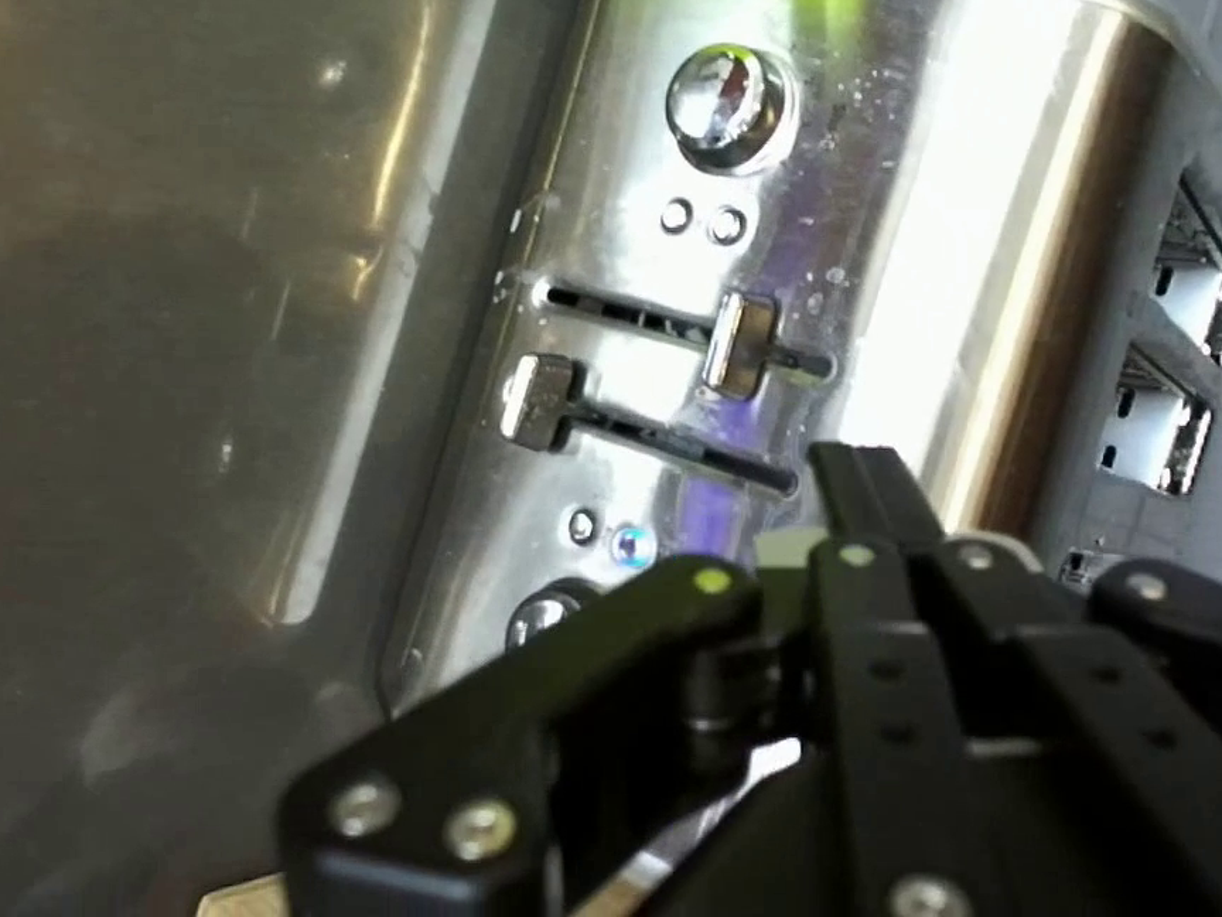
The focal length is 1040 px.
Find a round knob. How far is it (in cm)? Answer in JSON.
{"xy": [726, 94], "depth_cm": 29.8}
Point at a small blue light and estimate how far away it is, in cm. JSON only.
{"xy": [632, 544], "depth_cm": 30.6}
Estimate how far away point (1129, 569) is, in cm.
12.4
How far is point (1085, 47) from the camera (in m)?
0.28
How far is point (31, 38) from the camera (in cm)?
26.5
